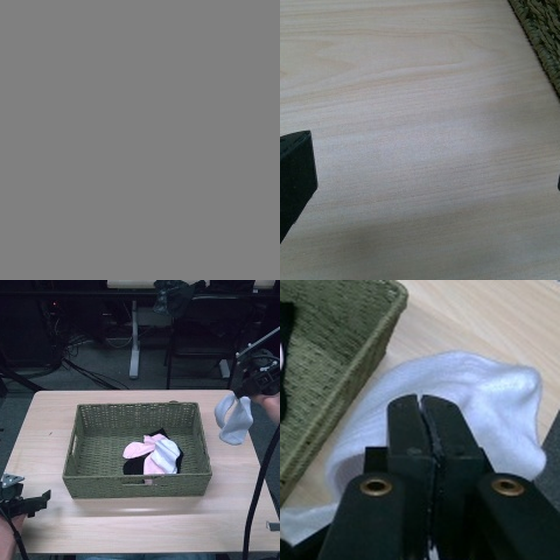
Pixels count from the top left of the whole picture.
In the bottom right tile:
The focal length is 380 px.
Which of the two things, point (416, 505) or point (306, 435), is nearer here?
point (416, 505)

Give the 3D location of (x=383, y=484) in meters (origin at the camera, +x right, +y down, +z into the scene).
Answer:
(-0.007, 0.013, 0.074)

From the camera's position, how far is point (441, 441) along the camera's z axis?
8.7 cm

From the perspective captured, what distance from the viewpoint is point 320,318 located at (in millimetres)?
389

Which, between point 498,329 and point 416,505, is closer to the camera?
point 416,505

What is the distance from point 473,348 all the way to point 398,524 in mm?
380

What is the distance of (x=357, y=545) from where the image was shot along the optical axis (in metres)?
0.06

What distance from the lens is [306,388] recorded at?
1.216ft

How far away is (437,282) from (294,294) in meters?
0.16

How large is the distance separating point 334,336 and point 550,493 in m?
0.86

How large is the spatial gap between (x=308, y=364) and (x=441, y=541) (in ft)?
1.07

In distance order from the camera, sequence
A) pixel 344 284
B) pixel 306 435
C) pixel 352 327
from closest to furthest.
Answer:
pixel 306 435 → pixel 344 284 → pixel 352 327

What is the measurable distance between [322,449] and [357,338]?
122mm

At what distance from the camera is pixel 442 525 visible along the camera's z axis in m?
0.08

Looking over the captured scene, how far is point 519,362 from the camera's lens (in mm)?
434

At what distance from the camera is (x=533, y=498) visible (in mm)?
72

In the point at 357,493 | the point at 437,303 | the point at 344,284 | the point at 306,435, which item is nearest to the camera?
the point at 357,493

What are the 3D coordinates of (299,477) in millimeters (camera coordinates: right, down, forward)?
(-111, 53, 343)

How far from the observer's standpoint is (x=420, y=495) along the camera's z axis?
0.271ft

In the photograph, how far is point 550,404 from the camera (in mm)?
432

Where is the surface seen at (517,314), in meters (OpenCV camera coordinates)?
(0.112, -0.124, 0.445)

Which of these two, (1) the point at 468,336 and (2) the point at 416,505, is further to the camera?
(1) the point at 468,336
